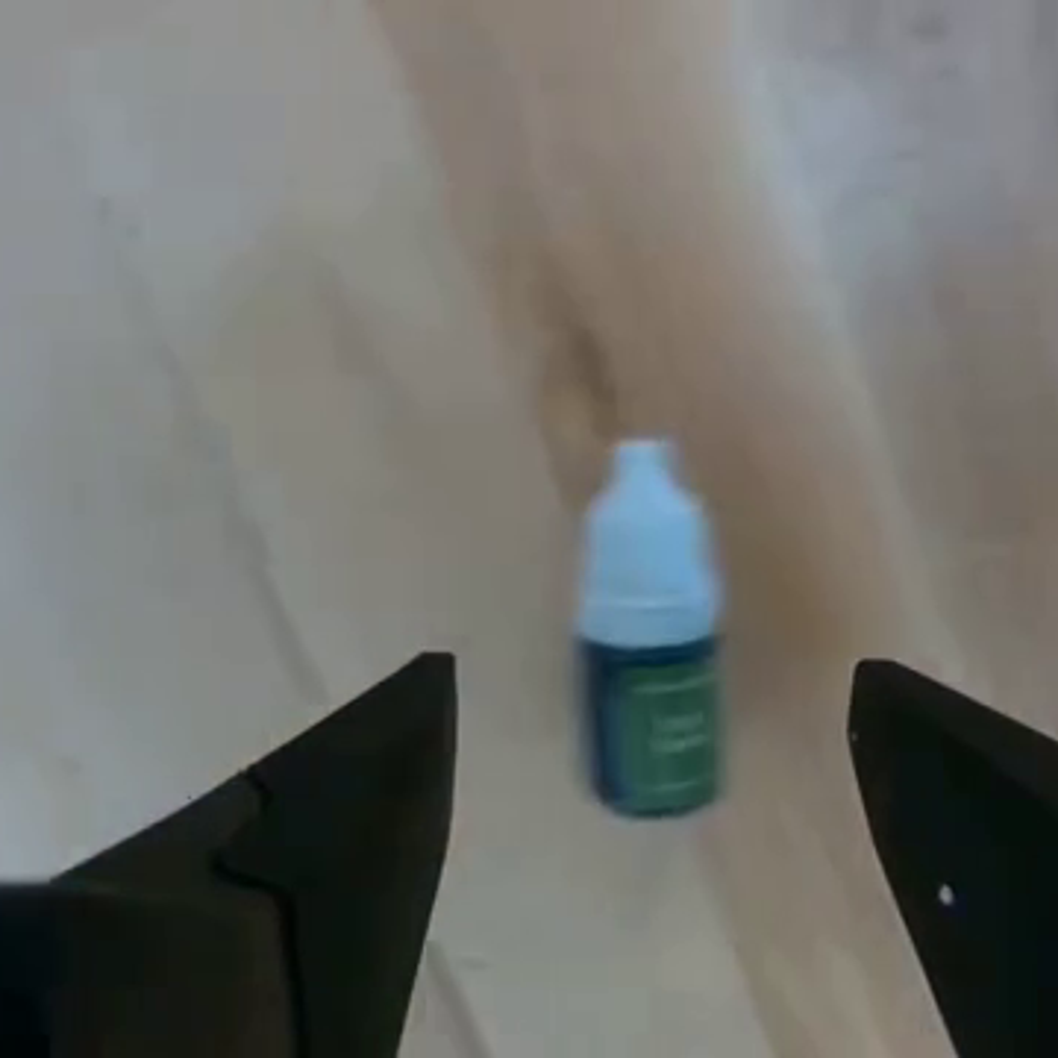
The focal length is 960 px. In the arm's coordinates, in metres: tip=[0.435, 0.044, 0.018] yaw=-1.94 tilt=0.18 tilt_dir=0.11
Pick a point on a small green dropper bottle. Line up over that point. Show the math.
Small green dropper bottle: pixel (653, 683)
Going straight down, the gripper lands at: (662, 689)
Offset right in the image ≈ -0.001 m
Offset up in the image ≈ 0.001 m
Image right, in the arm's axes = (cos(yaw), sin(yaw)) = (cos(-1.94), sin(-1.94)) = (-0.361, -0.933)
Image up, in the arm's axes = (-sin(yaw), cos(yaw)) = (0.933, -0.361)
Move = offset right * image right + offset up * image up = -0.001 * (-0.361, -0.933) + 0.001 * (0.933, -0.361) = (0.001, 0.001) m
Target = tip + move = (0.435, 0.044) + (0.001, 0.001) = (0.436, 0.045) m
Length of the move = sqrt(0.001^2 + 0.001^2) = 0.001 m
Lined up to begin with (within 0.02 m)? 0.001 < 0.02, so yes
